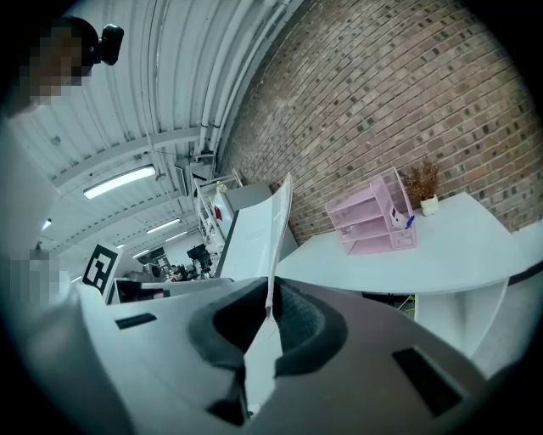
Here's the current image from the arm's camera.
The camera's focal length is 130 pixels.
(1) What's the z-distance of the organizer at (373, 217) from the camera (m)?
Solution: About 0.41 m
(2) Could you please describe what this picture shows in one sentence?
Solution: A wrist or gripper camera with dark-tipped fingers holds a thin white item in a large room with a brick wall, a white desk with a pink organizer and a dried plant, and a white ceiling with strip lights.
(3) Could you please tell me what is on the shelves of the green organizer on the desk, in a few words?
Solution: The organizer is pink, not green.
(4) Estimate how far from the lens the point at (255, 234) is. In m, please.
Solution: About 0.16 m
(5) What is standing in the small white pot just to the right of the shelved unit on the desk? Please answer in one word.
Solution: Plant
